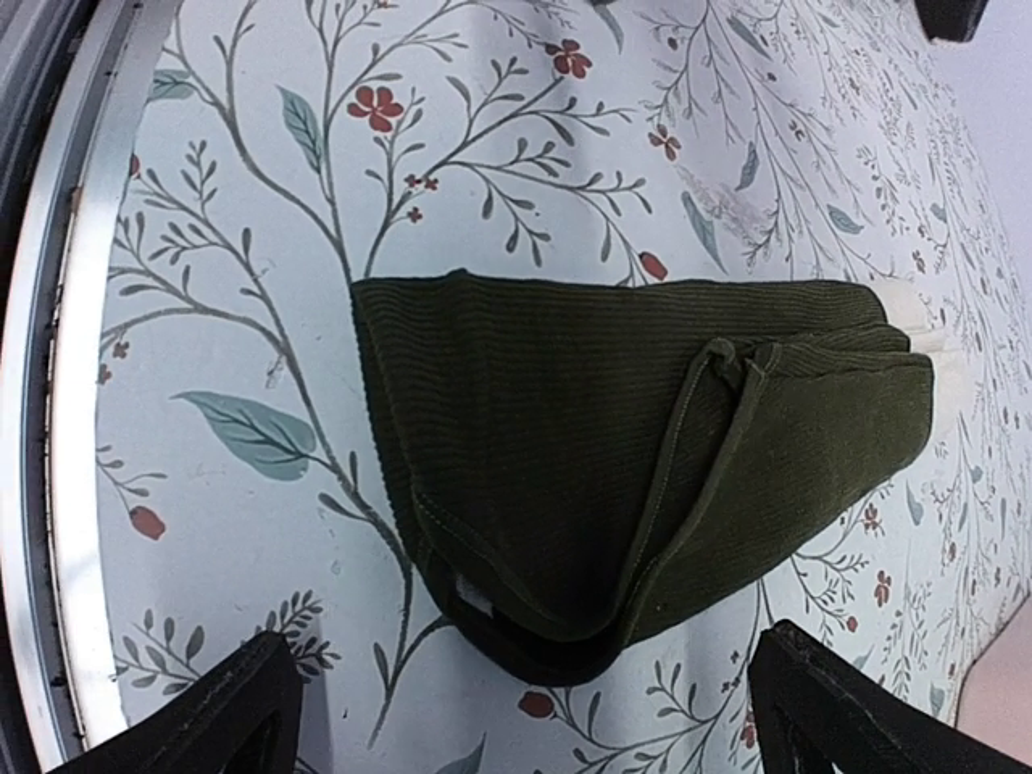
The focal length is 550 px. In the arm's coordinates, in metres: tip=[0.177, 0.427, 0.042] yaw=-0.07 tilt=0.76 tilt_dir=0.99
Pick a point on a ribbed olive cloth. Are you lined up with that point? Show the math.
Ribbed olive cloth: pixel (607, 455)
Where the gripper would land, going straight down: (476, 634)
Error right in the picture ~ 0.034 m
Error up in the picture ~ 0.042 m
Picture right, in the arm's axes = (cos(yaw), sin(yaw)) = (cos(-0.07), sin(-0.07)) = (0.998, -0.070)
Picture up, in the arm's axes = (-sin(yaw), cos(yaw)) = (0.070, 0.998)
Move = error right * picture right + error up * picture up = 0.034 * (0.998, -0.070) + 0.042 * (0.070, 0.998) = (0.037, 0.040) m
New position = tip + move = (0.177, 0.427) + (0.037, 0.040) = (0.214, 0.467) m
Distance to move = sqrt(0.037**2 + 0.040**2) = 0.054 m
Lined up (within 0.02 m)? 0.054 >= 0.02, so no
